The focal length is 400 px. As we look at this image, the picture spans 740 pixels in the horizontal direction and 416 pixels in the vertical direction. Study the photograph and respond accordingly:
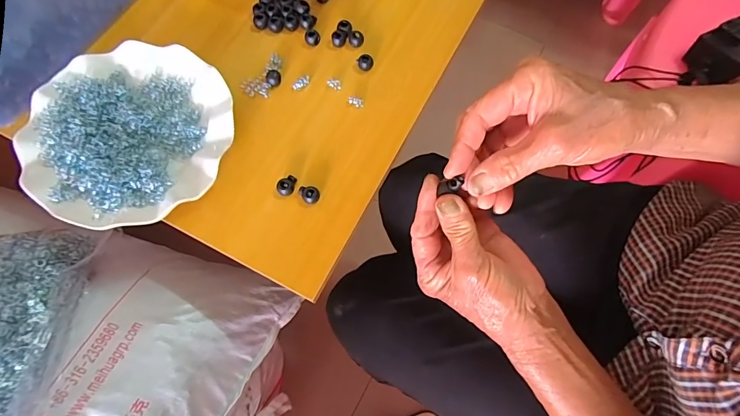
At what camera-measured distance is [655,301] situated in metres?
0.337

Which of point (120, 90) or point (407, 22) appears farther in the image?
point (407, 22)

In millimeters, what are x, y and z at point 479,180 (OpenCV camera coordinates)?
(74, -18, 266)

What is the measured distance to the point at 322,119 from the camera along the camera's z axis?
395mm

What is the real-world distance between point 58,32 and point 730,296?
0.612 metres

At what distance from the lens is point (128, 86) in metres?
0.398

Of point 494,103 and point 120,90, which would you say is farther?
point 120,90

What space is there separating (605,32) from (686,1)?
344 millimetres

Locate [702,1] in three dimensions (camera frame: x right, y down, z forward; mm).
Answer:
(573, -356, 682)

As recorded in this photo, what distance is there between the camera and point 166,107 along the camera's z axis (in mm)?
388

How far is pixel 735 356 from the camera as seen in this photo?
0.250 metres

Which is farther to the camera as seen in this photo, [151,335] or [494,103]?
[151,335]

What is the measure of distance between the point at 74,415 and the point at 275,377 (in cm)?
35.7

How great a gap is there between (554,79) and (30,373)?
0.485m

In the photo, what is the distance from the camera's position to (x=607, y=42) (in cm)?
100.4

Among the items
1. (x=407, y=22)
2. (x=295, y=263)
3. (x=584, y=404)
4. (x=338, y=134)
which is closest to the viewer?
(x=584, y=404)

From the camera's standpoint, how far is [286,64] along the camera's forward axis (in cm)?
41.8

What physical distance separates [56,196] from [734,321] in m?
0.529

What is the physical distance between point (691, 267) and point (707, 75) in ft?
1.380

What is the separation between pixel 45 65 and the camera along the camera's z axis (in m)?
0.400

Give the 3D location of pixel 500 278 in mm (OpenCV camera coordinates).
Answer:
(91, 50, 276)

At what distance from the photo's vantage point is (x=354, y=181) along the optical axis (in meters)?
0.376

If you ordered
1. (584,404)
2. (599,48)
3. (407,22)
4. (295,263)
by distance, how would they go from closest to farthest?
(584,404) → (295,263) → (407,22) → (599,48)
